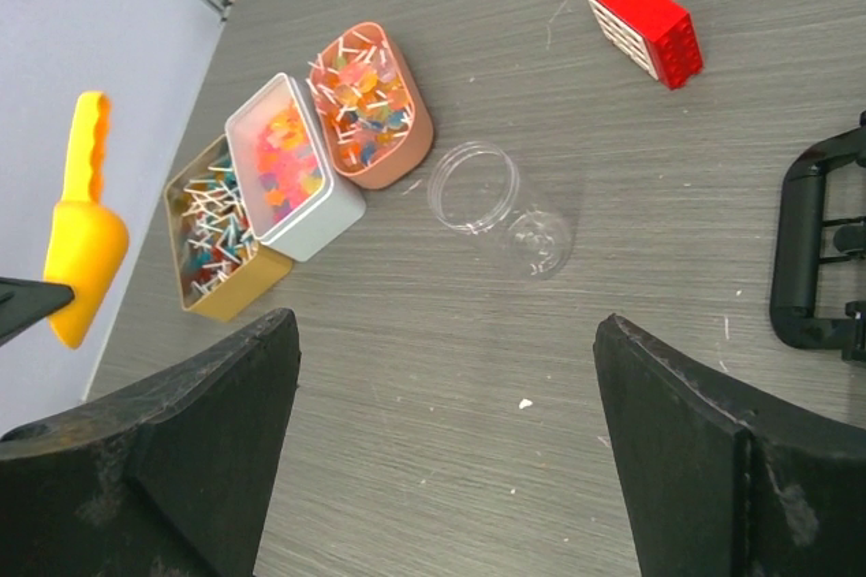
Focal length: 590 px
Forward distance along the gripper's axis, fingertips to the scoop (millimetres)? -> 208
Sideways move to line up with the scoop, please. (in millimetres) -> left 267
